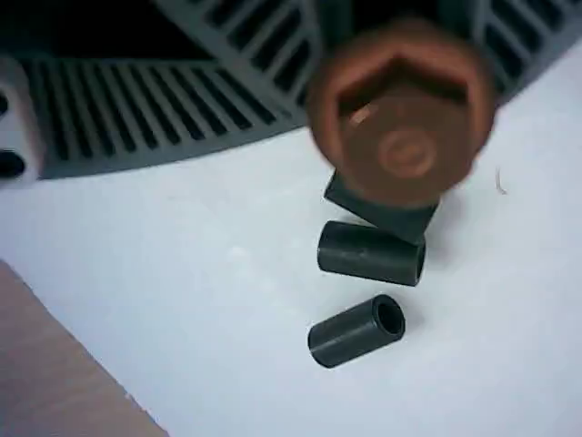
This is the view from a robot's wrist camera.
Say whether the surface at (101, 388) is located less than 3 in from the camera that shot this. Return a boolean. false
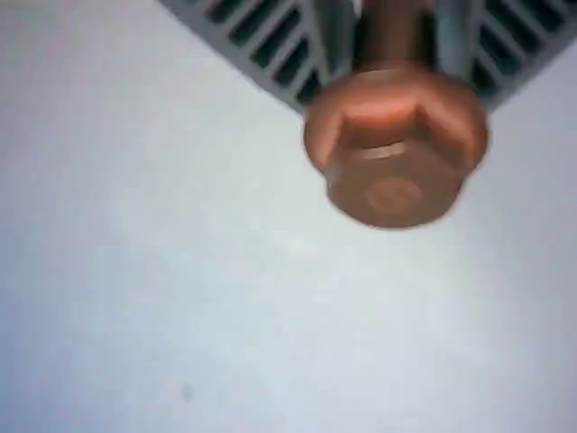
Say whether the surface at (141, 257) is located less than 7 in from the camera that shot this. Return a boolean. false
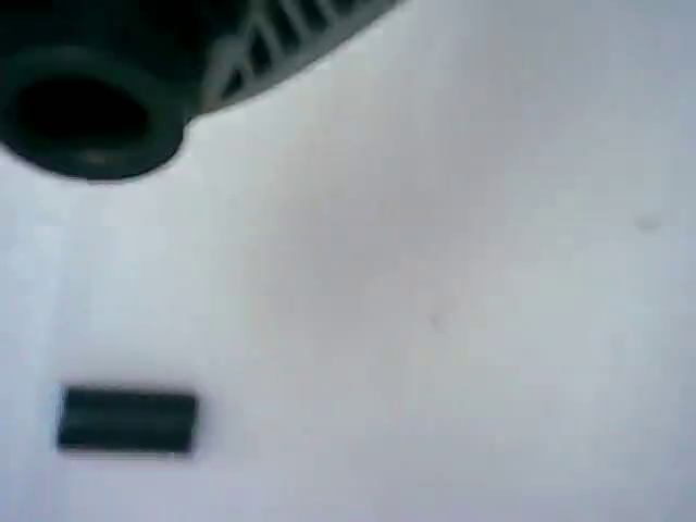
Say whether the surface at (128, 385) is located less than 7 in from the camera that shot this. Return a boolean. false
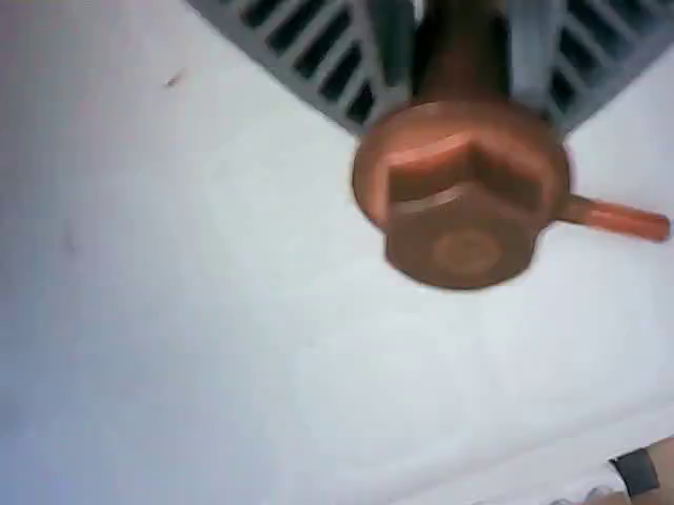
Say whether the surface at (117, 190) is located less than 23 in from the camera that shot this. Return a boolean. true
